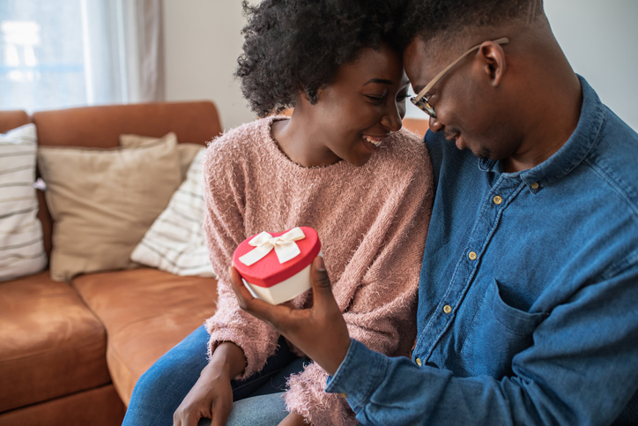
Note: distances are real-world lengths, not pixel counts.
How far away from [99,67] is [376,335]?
7.86 feet

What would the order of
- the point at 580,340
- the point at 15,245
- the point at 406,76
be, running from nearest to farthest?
the point at 580,340, the point at 406,76, the point at 15,245

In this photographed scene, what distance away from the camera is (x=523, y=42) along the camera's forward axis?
82 cm

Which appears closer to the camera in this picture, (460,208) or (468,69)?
(468,69)

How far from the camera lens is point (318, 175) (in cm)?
115

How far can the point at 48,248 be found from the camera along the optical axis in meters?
2.15

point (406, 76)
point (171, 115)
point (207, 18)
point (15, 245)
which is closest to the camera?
point (406, 76)

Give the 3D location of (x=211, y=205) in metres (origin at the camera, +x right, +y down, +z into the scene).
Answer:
(-0.26, -0.02, 1.22)

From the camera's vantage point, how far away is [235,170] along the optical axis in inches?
47.4

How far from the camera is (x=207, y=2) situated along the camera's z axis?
3119 mm

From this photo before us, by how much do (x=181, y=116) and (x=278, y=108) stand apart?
1406 mm

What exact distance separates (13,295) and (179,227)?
0.65m

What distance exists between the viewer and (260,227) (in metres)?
1.22

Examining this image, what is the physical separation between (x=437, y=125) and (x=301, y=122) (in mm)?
336

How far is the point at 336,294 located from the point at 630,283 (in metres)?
0.60

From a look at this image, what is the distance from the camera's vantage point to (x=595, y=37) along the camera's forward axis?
4.63 feet

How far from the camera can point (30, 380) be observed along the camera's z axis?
5.28 ft

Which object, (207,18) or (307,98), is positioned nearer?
(307,98)

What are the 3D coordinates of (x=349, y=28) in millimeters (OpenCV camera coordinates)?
(57, -343, 951)

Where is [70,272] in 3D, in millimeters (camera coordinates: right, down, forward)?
(-1010, 243, 2070)

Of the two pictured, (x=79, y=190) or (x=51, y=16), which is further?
(x=51, y=16)

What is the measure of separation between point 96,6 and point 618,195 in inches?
108

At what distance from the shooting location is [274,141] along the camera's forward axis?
3.97ft
